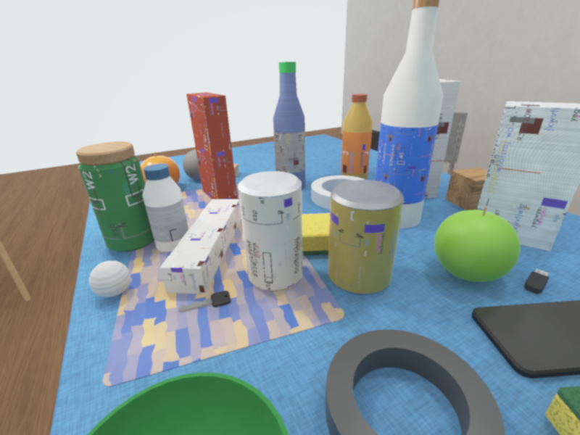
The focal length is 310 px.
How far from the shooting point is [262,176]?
329 mm

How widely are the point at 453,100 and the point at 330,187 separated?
250 mm

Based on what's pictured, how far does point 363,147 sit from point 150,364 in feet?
1.71

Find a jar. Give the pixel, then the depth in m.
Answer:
(116,193), 0.387 m

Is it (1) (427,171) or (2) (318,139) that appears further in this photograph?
(2) (318,139)

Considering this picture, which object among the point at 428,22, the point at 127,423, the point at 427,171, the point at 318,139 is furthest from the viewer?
the point at 318,139

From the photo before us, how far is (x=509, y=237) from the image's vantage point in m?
0.31

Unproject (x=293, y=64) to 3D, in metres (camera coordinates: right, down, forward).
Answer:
(0.007, -0.261, 0.524)

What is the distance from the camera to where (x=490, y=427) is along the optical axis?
192 millimetres

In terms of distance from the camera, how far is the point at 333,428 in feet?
0.66

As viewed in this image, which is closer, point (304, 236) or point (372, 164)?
point (304, 236)

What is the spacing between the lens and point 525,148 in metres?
0.37

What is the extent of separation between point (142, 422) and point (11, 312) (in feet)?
6.49

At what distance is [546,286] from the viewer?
1.121 ft

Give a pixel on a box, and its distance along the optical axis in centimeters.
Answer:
(213, 144), 51.2 centimeters

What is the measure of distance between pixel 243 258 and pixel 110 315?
0.16 metres

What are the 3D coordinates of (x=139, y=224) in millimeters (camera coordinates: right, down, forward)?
(-205, 9, 419)

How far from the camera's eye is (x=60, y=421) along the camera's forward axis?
0.744 ft

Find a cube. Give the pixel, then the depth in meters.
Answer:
(466, 188), 0.506 meters

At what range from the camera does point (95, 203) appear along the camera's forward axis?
1.287 feet
